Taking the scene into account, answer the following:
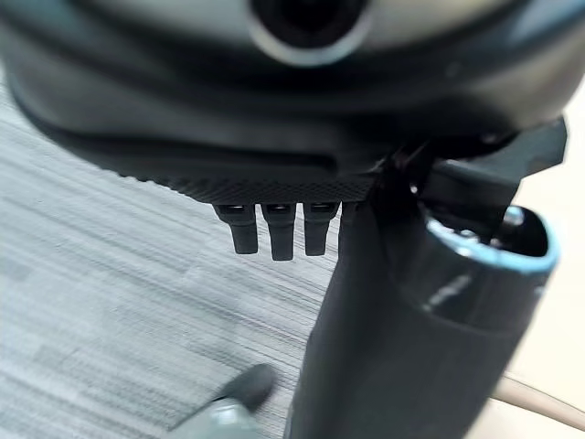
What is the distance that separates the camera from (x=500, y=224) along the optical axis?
0.202 feet

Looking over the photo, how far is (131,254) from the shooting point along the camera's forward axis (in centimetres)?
57.5

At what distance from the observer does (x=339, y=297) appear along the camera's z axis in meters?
0.079

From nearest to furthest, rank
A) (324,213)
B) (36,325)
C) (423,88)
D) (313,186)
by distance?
(423,88) → (313,186) → (324,213) → (36,325)

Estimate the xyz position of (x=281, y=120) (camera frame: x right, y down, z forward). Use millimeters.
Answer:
(-5, -22, 54)

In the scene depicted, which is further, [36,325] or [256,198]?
[36,325]

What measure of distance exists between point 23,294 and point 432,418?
72.3 centimetres

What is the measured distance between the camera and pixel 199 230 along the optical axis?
61.4 cm

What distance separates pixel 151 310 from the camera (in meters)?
0.546

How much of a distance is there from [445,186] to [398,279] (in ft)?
0.075

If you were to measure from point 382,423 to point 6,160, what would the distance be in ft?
2.871

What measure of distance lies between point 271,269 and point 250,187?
0.548m

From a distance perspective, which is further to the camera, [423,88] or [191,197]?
[191,197]

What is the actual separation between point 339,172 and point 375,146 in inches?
0.44

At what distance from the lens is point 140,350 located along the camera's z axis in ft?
1.707

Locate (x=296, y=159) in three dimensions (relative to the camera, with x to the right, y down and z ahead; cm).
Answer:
(-0.2, -1.6, 6.3)

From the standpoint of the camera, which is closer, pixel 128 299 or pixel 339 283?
pixel 339 283

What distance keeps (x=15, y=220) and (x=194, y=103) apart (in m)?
0.764

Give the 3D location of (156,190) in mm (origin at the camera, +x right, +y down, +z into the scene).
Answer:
(-337, -91, 629)

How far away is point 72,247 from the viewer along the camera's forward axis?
562 millimetres

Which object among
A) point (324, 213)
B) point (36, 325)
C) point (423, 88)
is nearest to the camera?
point (423, 88)

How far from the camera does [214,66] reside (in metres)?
0.046

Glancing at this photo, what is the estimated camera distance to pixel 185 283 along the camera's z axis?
57.3 centimetres
